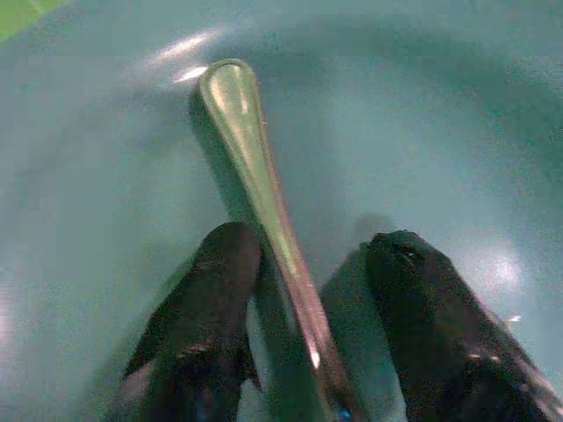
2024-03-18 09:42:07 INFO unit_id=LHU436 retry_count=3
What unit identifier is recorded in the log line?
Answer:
The recorded unit identifier is LHU436.
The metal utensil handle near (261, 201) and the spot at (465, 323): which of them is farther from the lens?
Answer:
the metal utensil handle near (261, 201)
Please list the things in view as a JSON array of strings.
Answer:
["metal utensil handle", "two dark gripper fingers", "smooth blue-green surface", "bright green area in the corner"]
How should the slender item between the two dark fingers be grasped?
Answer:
It should be gripped gently but firmly from both sides of its narrow shaft, so that it does not slip or rotate.
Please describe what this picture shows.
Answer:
The picture shows two dark gripper fingers on either side of a shiny metal utensil handle, above a smooth blue-green surface.
